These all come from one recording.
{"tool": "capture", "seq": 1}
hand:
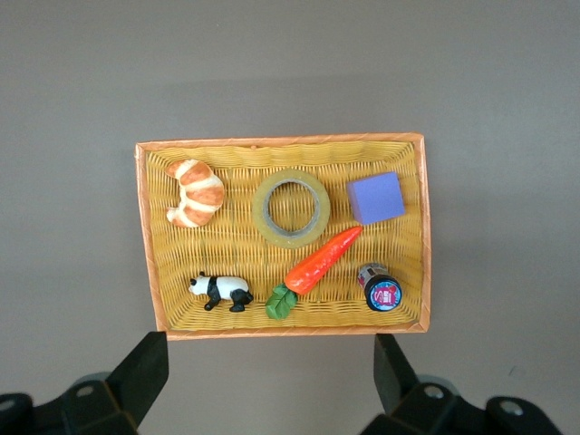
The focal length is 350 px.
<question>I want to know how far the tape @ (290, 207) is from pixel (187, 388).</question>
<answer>35.1 cm</answer>
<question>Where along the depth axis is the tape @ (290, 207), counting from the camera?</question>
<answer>54.7 cm</answer>
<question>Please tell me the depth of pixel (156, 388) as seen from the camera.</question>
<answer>14.0 cm</answer>
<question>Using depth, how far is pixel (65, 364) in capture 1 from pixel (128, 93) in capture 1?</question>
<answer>45.4 cm</answer>
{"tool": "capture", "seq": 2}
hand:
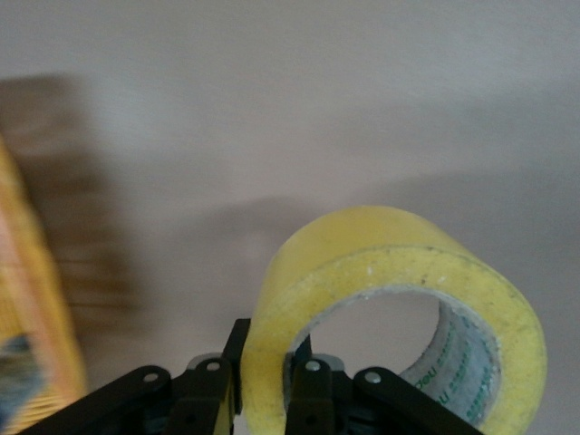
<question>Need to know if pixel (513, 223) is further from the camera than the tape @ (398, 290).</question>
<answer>Yes</answer>
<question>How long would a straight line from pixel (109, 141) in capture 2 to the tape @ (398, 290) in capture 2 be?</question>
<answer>22.7 cm</answer>
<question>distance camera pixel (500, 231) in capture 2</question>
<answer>27.5 cm</answer>
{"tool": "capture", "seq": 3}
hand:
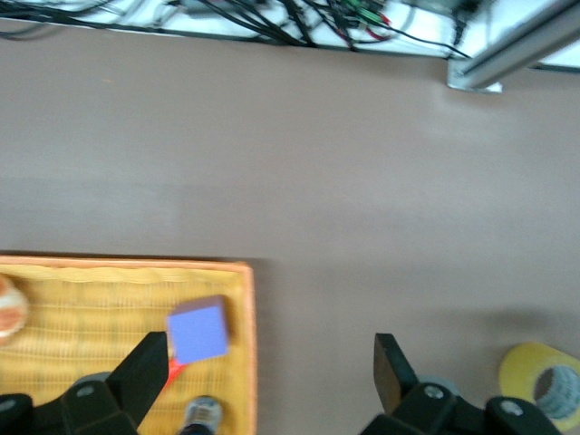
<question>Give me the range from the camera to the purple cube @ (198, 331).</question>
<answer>41.6 cm</answer>
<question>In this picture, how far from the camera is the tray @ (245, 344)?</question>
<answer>43.1 cm</answer>
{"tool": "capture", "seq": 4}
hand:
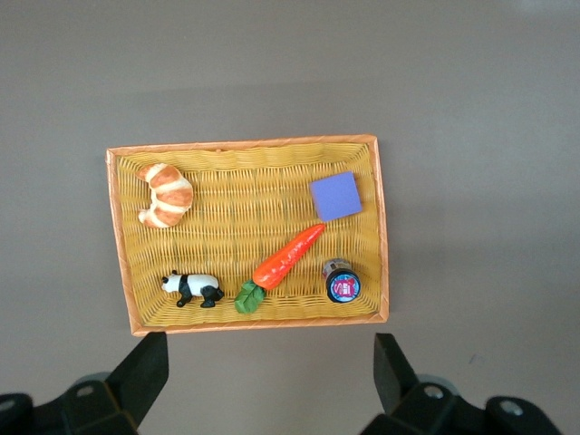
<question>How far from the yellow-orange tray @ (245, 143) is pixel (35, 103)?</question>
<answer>35.1 cm</answer>
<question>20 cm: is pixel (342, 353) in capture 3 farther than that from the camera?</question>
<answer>Yes</answer>
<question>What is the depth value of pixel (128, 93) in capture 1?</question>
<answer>52.8 cm</answer>
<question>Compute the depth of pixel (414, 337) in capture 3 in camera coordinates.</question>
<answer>51.9 cm</answer>
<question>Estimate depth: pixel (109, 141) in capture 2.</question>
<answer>25.0 cm</answer>
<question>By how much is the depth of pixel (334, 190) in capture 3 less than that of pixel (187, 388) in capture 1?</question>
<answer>8.6 cm</answer>
